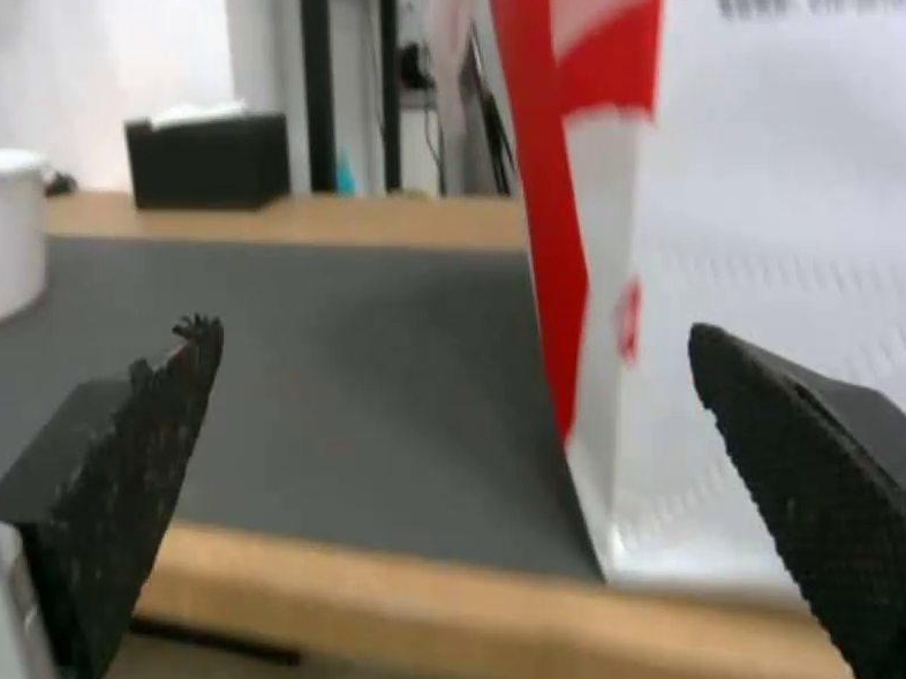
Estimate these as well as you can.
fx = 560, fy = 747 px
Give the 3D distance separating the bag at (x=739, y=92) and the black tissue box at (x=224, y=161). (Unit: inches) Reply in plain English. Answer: Best guess: 28.1 in.
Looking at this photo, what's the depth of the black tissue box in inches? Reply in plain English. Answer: Somewhere near 30.9 in.
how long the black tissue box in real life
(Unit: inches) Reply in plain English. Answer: Best guess, 8.9 in.
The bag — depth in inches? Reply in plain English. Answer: It's 7.4 in away.
